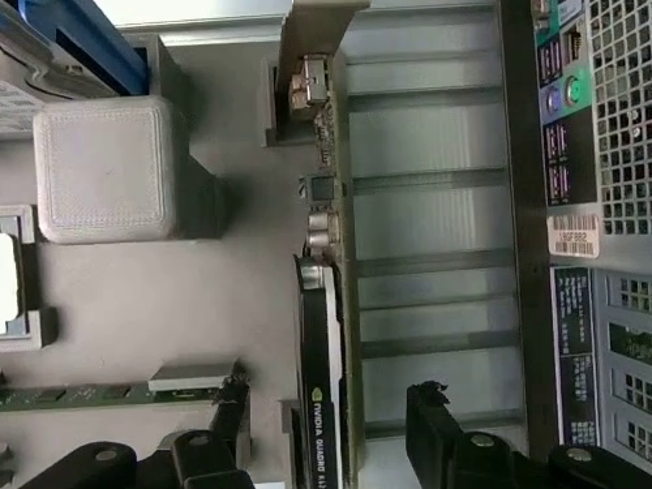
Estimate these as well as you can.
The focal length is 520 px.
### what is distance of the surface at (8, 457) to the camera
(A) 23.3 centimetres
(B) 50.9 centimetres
(A)

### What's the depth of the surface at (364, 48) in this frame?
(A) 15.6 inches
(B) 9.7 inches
(B)

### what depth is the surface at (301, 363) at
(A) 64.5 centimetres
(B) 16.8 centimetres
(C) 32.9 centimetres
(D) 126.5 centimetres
(B)

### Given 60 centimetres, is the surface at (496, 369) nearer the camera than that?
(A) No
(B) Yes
(B)

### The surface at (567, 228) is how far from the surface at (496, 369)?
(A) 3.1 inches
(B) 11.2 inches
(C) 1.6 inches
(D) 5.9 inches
(A)

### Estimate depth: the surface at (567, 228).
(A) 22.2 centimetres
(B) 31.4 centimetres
(A)

